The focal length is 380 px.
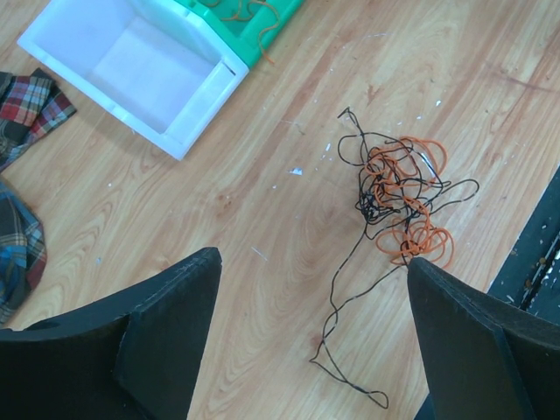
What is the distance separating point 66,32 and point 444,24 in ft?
1.307

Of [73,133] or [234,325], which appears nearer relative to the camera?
[234,325]

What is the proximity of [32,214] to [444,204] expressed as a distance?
444 millimetres

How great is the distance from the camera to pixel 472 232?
36.0 centimetres

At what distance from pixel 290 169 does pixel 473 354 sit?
330mm

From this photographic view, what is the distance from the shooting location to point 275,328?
378 mm

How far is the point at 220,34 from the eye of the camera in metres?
0.370

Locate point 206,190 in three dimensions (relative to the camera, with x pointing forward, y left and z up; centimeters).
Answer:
(41.4, 7.7, 2.1)

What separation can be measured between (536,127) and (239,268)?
34.0cm

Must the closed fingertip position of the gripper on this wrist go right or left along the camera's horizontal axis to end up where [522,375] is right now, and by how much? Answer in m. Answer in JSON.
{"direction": "right", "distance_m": 0.030}

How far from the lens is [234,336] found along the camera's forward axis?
0.384 metres

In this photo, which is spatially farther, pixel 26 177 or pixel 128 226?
pixel 26 177

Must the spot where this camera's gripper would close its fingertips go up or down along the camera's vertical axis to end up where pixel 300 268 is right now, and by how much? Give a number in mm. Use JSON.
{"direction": "down", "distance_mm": 39}

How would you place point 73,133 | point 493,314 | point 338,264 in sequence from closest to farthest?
point 493,314 → point 338,264 → point 73,133

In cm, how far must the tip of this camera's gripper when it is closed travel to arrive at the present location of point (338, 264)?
23.6

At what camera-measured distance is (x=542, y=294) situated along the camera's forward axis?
0.341 meters

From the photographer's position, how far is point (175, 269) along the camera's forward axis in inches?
4.76

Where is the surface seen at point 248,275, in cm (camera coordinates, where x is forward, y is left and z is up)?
(39.2, 3.2, -6.7)

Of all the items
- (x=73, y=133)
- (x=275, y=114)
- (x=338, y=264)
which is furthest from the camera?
(x=73, y=133)

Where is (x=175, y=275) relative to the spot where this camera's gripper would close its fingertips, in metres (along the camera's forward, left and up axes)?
(-0.033, 0.044, 0.001)

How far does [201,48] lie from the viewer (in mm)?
408

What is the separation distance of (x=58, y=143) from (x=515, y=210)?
19.77 inches

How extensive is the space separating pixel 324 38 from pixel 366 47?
0.048 metres

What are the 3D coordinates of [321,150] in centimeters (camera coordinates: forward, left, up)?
(40.0, -4.5, 6.3)

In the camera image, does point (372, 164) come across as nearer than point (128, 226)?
Yes

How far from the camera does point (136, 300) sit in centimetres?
9.5

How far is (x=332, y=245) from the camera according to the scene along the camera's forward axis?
1.253 feet
